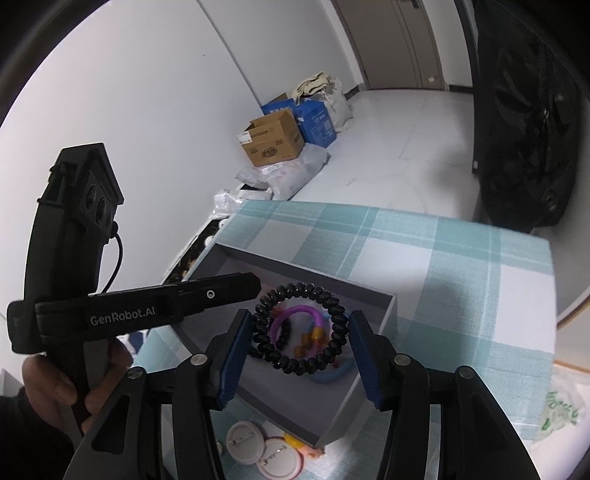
- Estimate depth: the grey box located at x=295, y=403. [metres] Leave out the unit.
= 0.151
